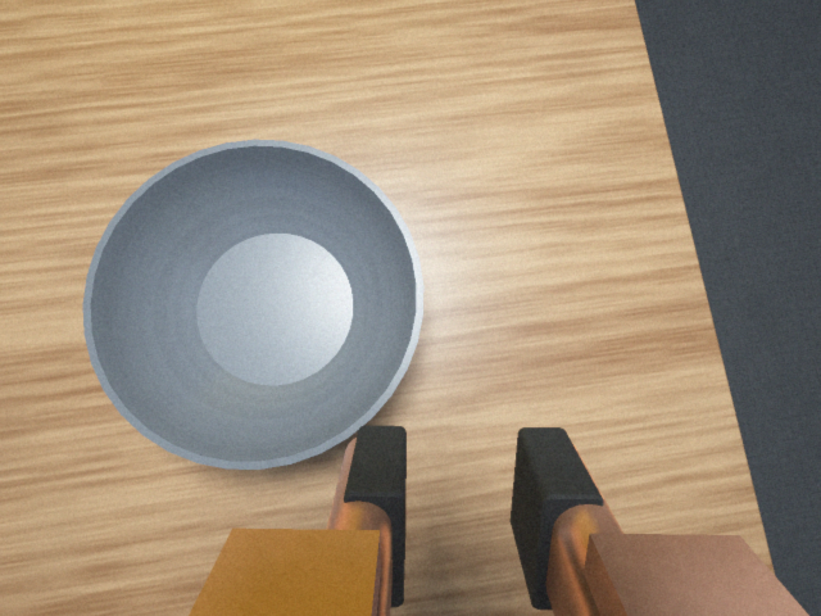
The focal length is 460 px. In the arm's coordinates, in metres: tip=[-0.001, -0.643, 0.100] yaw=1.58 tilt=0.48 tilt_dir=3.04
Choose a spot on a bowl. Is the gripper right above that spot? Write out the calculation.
Bowl: at (253, 304)
Spot straight below the gripper: (422, 427)
Gap right in the image: about -0.080 m
Gap up in the image: about 0.056 m
Image right, in the arm's axes = (cos(yaw), sin(yaw)) = (cos(1.58), sin(1.58)) = (-0.009, 1.000)
Image up, in the arm's axes = (-sin(yaw), cos(yaw)) = (-1.000, -0.009)
Move = gap right * image right + gap up * image up = -0.080 * (-0.009, 1.000) + 0.056 * (-1.000, -0.009) = (-0.055, -0.081) m
New position = tip + move = (-0.001, -0.643) + (-0.055, -0.081) = (-0.056, -0.724) m
Length of the move = sqrt((-0.055)^2 + (-0.081)^2) = 0.098 m
Lined up (within 0.02 m)? 0.098 >= 0.02, so no
